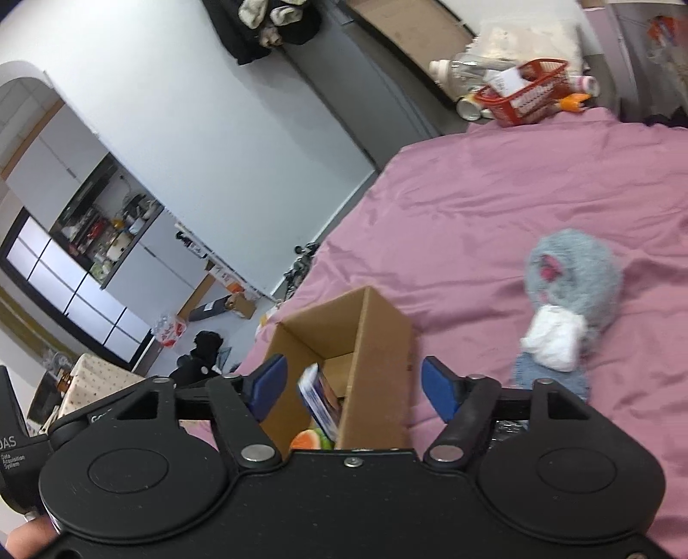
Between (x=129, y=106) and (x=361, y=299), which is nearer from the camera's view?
(x=361, y=299)

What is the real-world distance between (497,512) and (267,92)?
64.56 inches

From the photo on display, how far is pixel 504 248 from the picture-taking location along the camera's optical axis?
34.6cm

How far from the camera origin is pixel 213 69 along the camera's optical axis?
3.672 feet

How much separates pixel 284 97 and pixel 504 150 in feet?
4.200

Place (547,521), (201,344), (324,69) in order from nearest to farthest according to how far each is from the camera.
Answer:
(547,521) < (324,69) < (201,344)

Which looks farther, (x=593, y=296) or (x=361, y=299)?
(x=361, y=299)

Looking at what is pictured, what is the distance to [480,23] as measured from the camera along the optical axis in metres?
0.675

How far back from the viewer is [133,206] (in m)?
2.129

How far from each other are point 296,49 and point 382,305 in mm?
1479

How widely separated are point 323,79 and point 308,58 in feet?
0.448

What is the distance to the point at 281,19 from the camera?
849mm

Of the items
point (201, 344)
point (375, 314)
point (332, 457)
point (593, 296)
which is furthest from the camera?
point (201, 344)

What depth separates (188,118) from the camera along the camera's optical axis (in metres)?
1.140

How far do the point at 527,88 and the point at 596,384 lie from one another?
498 mm

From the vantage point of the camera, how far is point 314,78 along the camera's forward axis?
1353 millimetres

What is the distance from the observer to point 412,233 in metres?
0.484

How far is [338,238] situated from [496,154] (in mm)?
330

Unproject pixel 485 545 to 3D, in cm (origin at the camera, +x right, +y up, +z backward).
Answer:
(2.0, -3.9, -3.3)

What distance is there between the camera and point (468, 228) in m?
0.410

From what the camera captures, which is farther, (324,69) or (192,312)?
(192,312)

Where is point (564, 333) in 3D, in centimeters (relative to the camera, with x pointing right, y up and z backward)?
(14.5, -3.4, -18.4)

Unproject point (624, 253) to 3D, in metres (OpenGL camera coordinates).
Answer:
(0.247, 0.028, -0.213)
